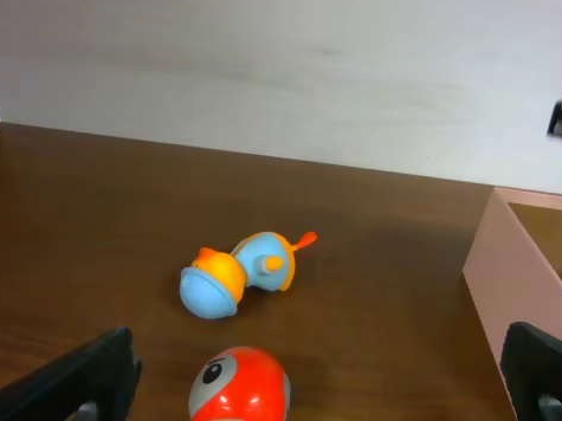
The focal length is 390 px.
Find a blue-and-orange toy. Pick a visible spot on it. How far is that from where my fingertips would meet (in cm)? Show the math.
Where the fingertips would meet: at (319, 345), depth ≈ 9.5 cm
Blue-and-orange toy: at (258, 265), depth ≈ 33.0 cm
Forward = object depth - fingertip depth = 33.0 - 9.5 = 23.5 cm
Right of the fingertips ≈ -5.5 cm
Down from the fingertips ≈ 1.4 cm
Distance = √(forward² + right² + down²) = √(23.5² + (-5.5)² + 1.4²) = 24.2 cm
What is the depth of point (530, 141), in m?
0.594
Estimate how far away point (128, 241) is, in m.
0.399
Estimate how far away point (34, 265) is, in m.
0.352
